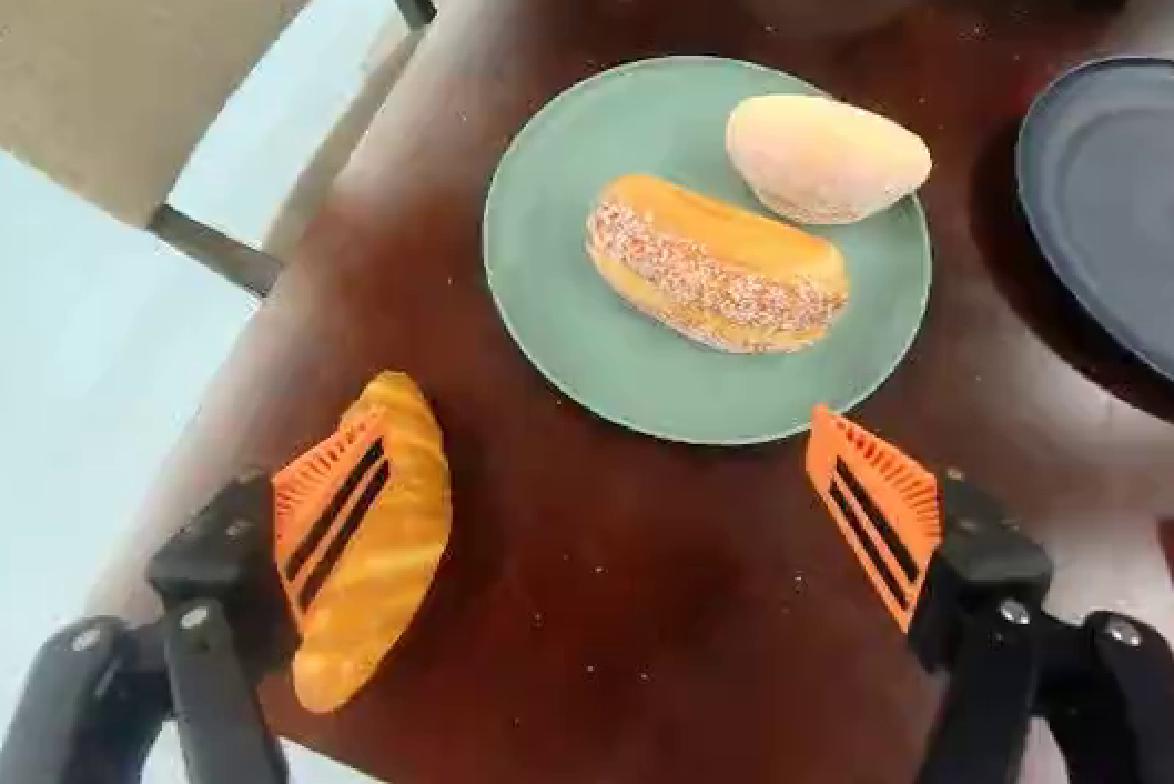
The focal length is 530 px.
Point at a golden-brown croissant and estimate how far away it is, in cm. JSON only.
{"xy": [405, 540], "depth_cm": 22.9}
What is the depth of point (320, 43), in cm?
136.2
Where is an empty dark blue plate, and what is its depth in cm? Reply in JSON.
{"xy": [1168, 229], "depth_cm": 31.9}
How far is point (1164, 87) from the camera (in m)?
0.354
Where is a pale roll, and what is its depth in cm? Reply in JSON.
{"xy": [822, 158], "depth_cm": 28.7}
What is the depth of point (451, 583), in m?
0.255
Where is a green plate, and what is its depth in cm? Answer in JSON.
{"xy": [538, 343], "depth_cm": 28.7}
